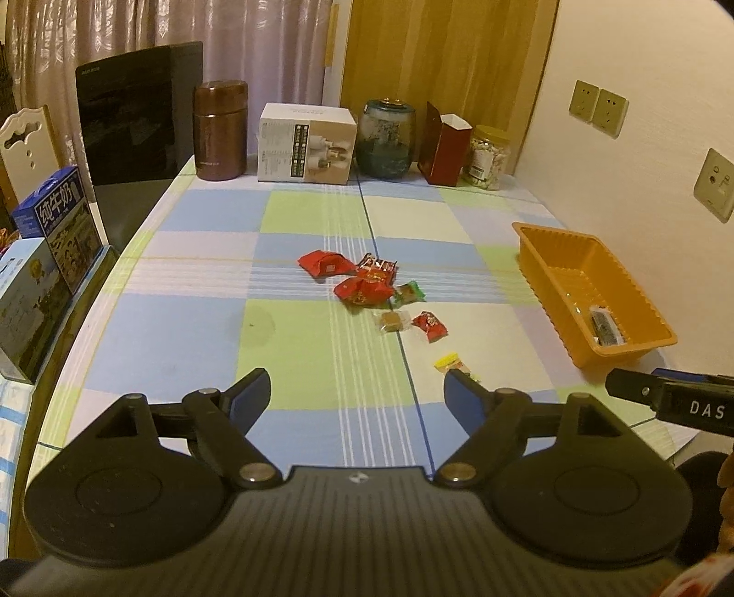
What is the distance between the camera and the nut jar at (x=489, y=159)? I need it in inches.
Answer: 28.0 in
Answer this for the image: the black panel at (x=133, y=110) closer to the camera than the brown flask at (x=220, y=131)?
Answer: No
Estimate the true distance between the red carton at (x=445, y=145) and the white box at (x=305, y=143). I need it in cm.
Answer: 29.1 cm
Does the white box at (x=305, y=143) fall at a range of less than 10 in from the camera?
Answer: No
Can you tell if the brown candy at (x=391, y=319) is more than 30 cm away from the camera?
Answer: Yes
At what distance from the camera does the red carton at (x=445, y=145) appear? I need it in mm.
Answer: 664 mm
